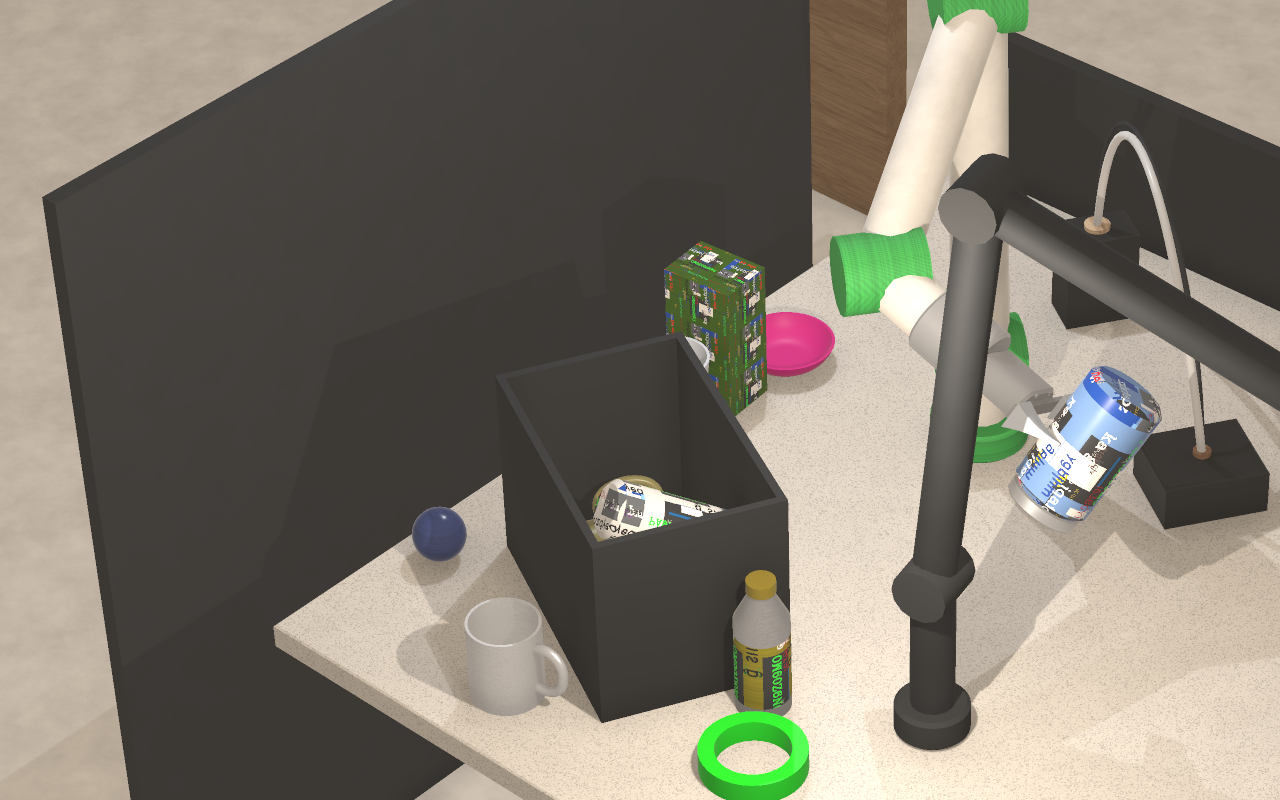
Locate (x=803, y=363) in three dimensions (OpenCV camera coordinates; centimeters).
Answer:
(17.9, -4.0, 452.5)

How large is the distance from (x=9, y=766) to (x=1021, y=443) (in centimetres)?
139.9

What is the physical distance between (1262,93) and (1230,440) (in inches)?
75.73

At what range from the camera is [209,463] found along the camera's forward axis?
14.534 ft

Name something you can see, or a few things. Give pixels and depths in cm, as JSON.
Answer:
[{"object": "mug", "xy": [509, 657], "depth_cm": 403.5}, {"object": "bottle", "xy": [762, 648], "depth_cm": 400.4}]

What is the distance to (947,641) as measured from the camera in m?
3.955

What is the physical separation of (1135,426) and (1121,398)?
1.20 inches

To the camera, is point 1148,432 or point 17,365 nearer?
point 1148,432

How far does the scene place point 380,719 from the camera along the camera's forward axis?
4.846 metres

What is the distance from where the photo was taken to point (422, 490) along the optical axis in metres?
4.731

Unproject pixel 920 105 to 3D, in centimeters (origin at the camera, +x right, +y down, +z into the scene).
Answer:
(27.6, -29.0, 406.8)

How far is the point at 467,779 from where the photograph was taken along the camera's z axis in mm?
4988

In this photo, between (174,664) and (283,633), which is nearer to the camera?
(283,633)

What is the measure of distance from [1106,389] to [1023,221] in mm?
336

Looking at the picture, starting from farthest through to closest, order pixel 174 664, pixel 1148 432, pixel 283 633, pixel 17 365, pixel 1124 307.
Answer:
1. pixel 17 365
2. pixel 174 664
3. pixel 283 633
4. pixel 1148 432
5. pixel 1124 307

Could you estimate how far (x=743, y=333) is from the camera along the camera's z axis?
440.9 cm

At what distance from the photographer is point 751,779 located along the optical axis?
395.7cm

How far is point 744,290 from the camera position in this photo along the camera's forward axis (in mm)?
4379
